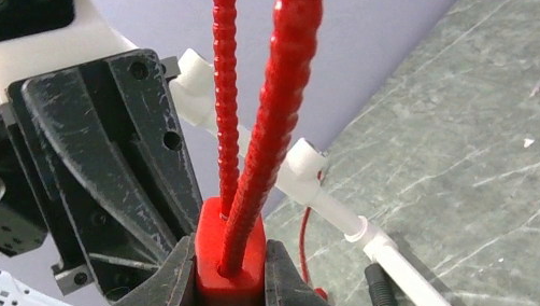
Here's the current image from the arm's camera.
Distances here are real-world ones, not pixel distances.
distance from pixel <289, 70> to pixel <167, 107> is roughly 14.0 centimetres
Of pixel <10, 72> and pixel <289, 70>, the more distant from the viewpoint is pixel <10, 72>.
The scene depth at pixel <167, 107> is 19.5 centimetres.
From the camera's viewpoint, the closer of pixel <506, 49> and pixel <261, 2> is pixel <506, 49>.
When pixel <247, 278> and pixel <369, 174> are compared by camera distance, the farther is pixel <369, 174>.
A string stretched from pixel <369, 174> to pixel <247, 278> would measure 58.2 centimetres.
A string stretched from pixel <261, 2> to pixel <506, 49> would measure 34.6 centimetres.
